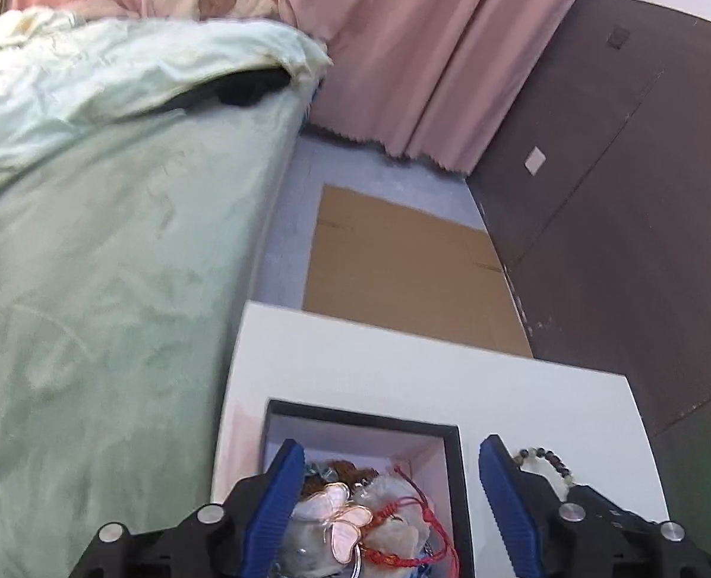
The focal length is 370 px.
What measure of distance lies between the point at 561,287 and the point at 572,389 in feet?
2.48

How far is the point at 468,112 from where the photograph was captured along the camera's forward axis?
1.39 metres

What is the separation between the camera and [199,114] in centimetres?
49.0

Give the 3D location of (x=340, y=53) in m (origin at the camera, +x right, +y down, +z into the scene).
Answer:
(-0.087, -0.964, 1.265)

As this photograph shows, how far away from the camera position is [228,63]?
1.641 feet

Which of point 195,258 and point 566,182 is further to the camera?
point 566,182

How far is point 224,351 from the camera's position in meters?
0.26

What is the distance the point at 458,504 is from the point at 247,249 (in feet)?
0.96

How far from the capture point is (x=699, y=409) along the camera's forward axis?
451 millimetres

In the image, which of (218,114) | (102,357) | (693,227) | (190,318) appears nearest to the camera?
(102,357)

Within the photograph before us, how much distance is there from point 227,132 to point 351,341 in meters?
0.38

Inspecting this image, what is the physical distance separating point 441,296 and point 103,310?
950 mm

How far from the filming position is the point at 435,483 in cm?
18.3

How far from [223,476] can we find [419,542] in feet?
0.39

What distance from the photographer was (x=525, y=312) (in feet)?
3.62

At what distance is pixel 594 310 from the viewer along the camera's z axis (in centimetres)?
81.9

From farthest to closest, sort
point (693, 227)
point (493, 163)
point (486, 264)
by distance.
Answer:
point (493, 163), point (486, 264), point (693, 227)

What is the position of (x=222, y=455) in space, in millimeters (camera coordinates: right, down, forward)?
(-83, 96, 193)

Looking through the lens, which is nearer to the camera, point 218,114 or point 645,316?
point 218,114

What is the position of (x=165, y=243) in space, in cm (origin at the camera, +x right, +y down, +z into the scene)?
(-17.2, -4.6, 30.0)

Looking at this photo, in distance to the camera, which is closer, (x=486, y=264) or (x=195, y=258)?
(x=195, y=258)

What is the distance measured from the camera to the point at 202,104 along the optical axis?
50.1 centimetres

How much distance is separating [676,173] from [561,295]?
1.679ft
